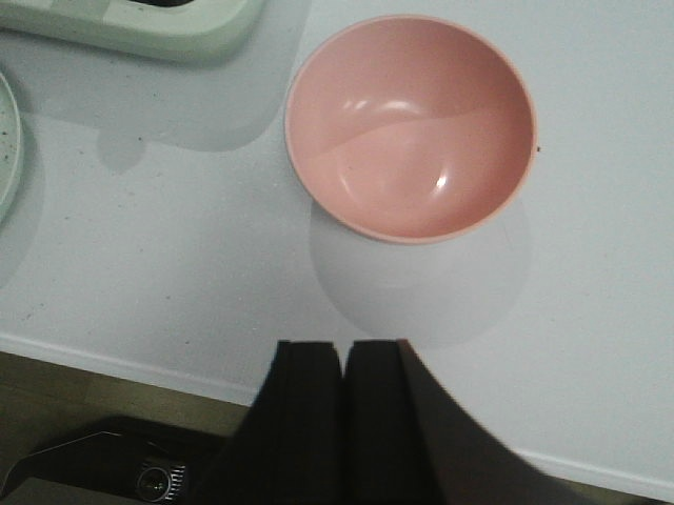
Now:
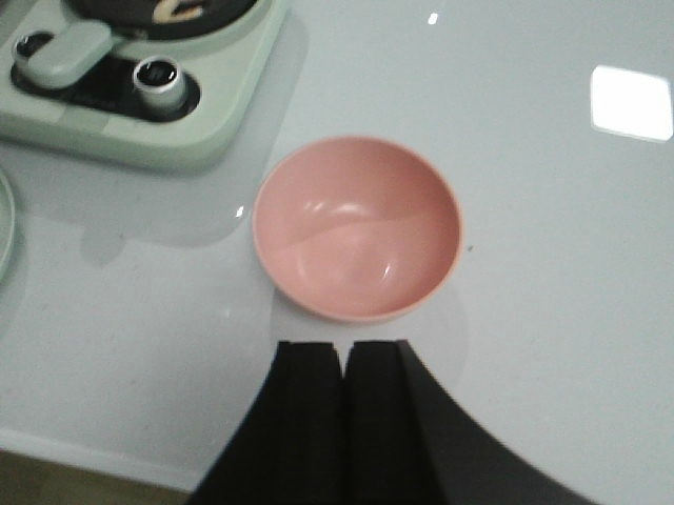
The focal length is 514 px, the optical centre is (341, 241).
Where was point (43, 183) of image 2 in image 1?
[48, 78]
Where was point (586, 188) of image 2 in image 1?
out of view
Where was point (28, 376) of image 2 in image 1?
[58, 294]
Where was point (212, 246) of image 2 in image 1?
[240, 151]
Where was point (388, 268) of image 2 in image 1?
[442, 178]
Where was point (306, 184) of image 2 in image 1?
[347, 77]
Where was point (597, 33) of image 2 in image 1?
out of view
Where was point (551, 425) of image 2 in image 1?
[618, 349]
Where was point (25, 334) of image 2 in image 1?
[49, 249]
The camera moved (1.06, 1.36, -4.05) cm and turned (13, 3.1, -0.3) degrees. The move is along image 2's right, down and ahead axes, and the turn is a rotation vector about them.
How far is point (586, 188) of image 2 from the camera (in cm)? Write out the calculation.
In image 1: out of view, so can't triangulate
Estimated depth ≈ 41.4 cm
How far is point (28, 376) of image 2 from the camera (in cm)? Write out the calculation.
In image 1: (58, 294)
Lens distortion: small
With the camera's turn undone = (58, 294) rotated by (-13, -3.1, 0.3) degrees = (4, 419)
Shift in y = 419 - 376 = 43 px
Pixels from centre = 419 - 241 = 178 px
Depth = (focal length × move down - pixels from centre × move ahead) / shift = (514 × 1.36 - 178 × (-4.05)) / 43 = (699.04 - (-720.9)) / 43 = 1419.94 / 43 = 33.0 cm
